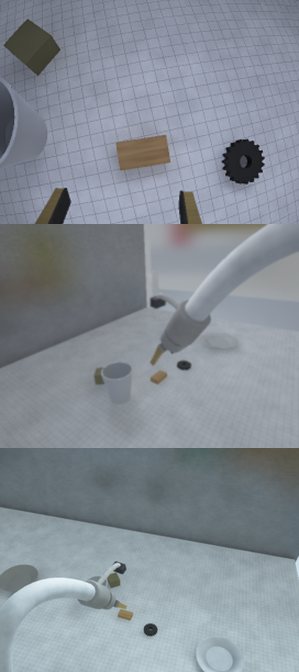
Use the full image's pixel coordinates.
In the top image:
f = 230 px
[request] i need the depth for pixel (243, 147)
I need it in m. Return JSON.
[reply] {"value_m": 0.220}
[request] How far from the camera would you say the gear at (250, 166) is (m)? Return JSON.
[reply] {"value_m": 0.217}
[request] Along the viewing direction, how far away is the block at (143, 153) (m)? Return JSON.
[reply] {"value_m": 0.211}
[request] Tell me how far into the scene pixel (282, 86) sits, measured from the camera. I need it in m. Return JSON.
[reply] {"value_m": 0.251}
